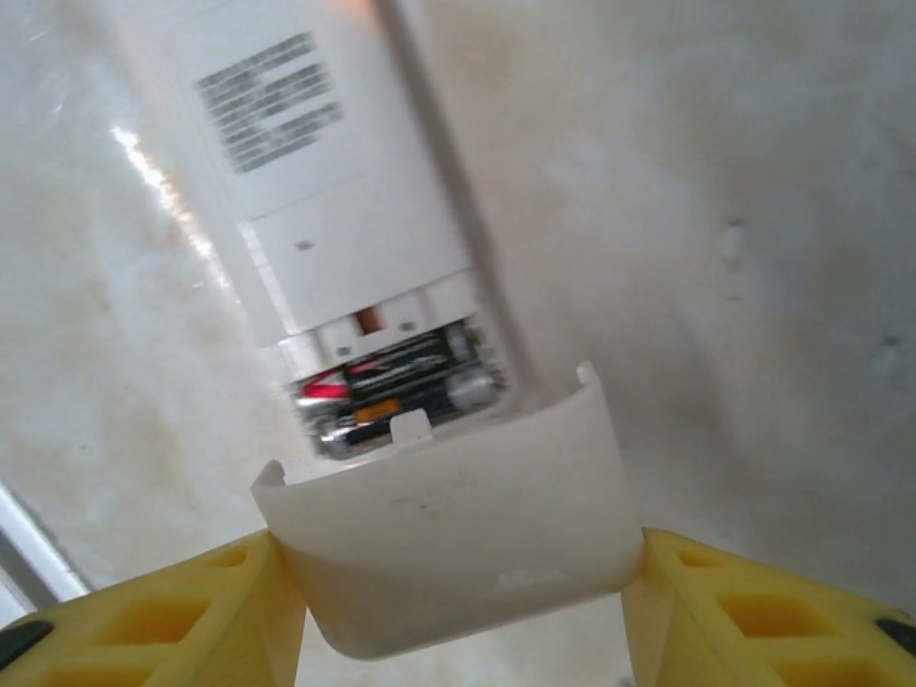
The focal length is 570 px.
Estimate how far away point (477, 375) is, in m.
0.127
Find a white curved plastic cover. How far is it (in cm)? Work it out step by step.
Position in the image: (458, 530)
Edge pixels: (296, 568), (627, 481)
Apparent size = √((627 − 296)² + (568 − 481)²) = 342 px
Real size ≈ 5.3 cm
Distance from the camera = focal length × real size / apparent size = 570 × 5.3 / 342 = 8.8 cm
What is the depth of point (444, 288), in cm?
12.4
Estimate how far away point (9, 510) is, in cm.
15.2
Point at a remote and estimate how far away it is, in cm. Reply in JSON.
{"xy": [342, 215], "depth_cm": 12.0}
